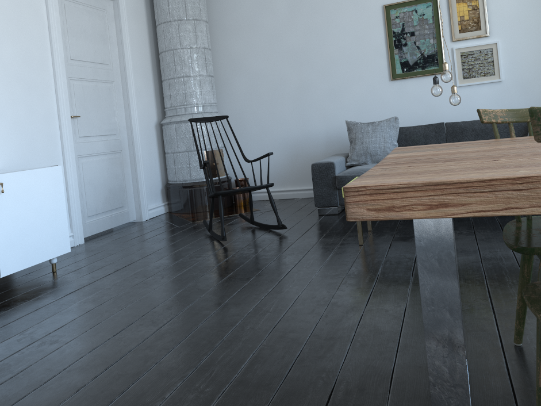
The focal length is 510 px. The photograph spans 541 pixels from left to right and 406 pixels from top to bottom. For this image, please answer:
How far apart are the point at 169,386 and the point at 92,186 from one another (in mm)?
3333

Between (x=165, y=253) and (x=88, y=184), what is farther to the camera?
(x=88, y=184)

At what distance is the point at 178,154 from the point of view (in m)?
5.57

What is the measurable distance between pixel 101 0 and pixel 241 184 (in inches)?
98.4

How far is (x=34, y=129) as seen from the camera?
4.02 metres

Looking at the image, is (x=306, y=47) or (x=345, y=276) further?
(x=306, y=47)

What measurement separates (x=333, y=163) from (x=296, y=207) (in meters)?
0.86

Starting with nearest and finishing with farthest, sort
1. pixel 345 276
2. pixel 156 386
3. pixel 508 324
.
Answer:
pixel 156 386 < pixel 508 324 < pixel 345 276

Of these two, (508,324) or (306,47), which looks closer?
(508,324)

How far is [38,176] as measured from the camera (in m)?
3.33

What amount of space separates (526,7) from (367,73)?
1.66m

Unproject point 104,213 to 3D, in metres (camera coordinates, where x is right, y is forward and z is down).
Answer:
(-1.61, 4.93, 0.09)

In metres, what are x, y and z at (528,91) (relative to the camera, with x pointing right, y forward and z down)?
(2.56, 4.95, -1.10)

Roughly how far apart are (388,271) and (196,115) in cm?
332

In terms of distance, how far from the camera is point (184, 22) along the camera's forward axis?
5386mm

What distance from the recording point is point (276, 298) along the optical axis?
2.57 m

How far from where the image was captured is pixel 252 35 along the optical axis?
5763 millimetres

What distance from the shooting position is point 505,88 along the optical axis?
16.4 feet

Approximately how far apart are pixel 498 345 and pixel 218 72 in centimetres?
482

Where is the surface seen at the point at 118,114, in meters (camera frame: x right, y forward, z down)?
(-1.58, 5.14, -0.91)

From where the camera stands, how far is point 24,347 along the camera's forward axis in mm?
2283

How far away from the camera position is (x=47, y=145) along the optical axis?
164 inches

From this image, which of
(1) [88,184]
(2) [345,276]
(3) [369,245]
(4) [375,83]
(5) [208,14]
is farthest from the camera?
(5) [208,14]
